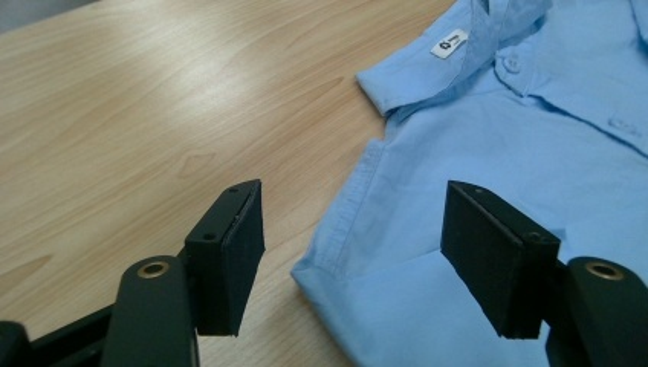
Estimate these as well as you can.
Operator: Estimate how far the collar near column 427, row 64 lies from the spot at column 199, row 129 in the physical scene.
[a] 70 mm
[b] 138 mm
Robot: [b]
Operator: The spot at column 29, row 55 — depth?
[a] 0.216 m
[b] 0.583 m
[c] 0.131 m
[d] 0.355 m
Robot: [a]
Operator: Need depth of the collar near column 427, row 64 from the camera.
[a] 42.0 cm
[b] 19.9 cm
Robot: [b]
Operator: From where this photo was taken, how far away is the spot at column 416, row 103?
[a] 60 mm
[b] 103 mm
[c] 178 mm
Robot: [c]
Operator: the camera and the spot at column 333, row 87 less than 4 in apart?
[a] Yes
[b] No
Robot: [b]
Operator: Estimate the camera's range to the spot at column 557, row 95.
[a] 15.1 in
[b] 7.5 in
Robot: [b]
